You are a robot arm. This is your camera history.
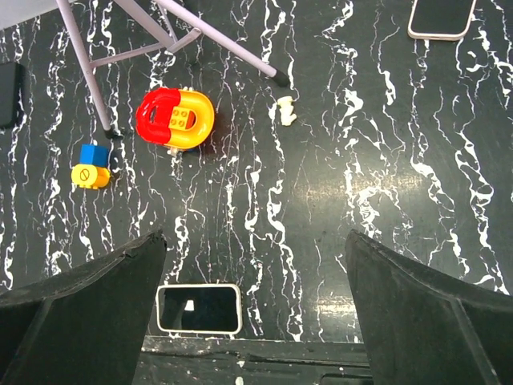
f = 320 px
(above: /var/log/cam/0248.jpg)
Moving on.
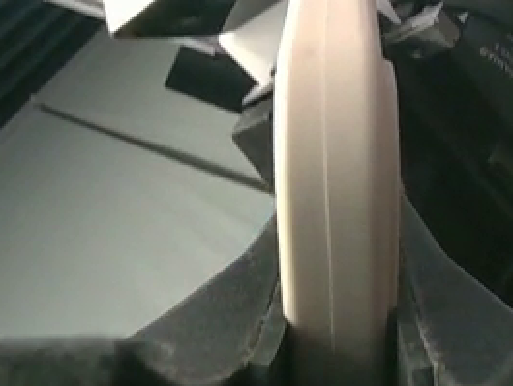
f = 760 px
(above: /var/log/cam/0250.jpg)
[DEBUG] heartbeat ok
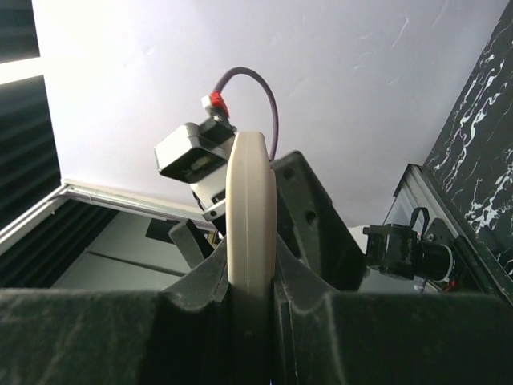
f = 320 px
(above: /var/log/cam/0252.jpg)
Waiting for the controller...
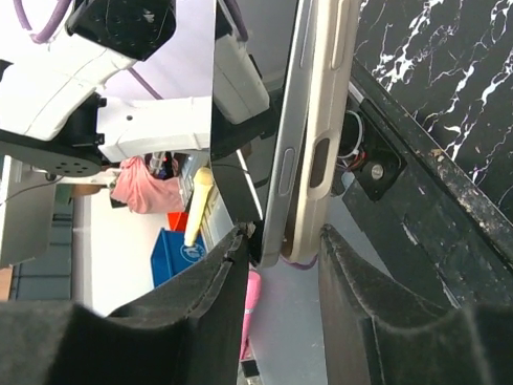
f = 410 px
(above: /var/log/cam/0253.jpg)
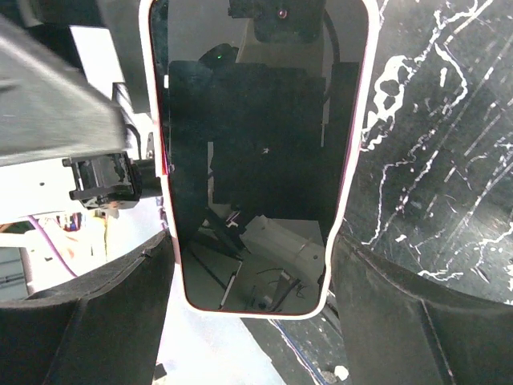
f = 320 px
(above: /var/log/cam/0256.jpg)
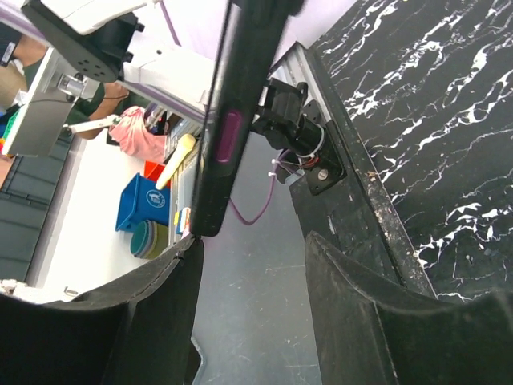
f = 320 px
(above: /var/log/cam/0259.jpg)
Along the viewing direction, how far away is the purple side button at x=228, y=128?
3.6 inches
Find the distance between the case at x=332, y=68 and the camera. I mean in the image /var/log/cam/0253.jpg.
3.9 inches
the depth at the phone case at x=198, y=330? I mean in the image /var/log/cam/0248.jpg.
20.1 inches
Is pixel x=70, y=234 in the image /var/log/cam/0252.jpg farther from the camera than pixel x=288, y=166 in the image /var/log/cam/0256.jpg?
yes
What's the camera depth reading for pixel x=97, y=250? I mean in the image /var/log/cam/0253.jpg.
103.2 inches
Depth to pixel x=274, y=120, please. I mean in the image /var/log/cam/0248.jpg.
20.0 inches
